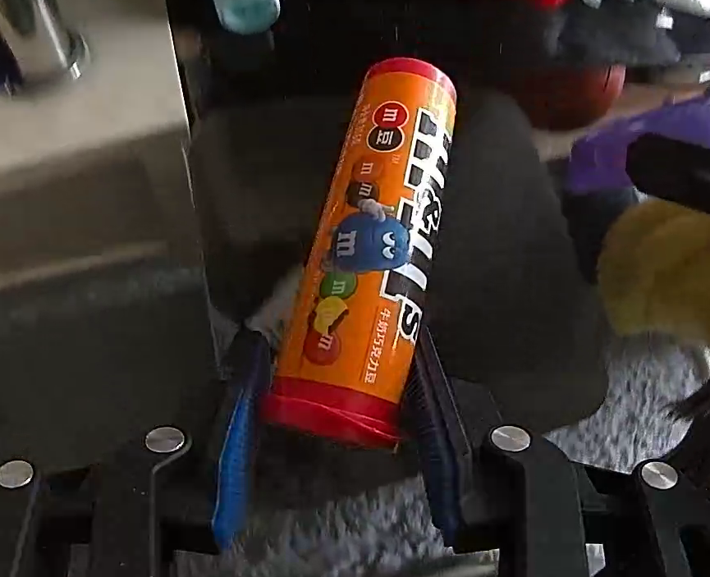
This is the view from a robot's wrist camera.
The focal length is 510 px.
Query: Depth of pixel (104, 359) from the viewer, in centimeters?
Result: 40.7 centimeters
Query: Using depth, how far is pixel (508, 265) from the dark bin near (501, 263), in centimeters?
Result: 0.4 centimeters
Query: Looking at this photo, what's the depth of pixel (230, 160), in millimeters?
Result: 234 millimeters
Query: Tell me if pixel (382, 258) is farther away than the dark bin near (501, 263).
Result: No
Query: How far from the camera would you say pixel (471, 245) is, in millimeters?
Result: 252 millimeters
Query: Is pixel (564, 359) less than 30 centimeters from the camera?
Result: Yes
